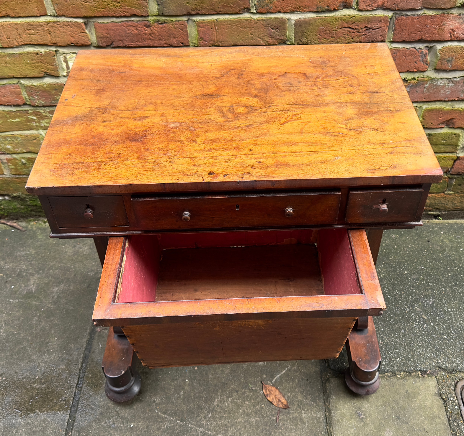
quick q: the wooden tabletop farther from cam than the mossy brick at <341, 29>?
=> No.
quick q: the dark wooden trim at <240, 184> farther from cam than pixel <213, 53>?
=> No.
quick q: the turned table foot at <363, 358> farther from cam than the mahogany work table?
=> Yes.
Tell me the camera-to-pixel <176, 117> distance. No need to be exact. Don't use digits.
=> One hundred two centimetres.
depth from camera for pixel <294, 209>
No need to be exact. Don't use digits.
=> Ninety-eight centimetres.
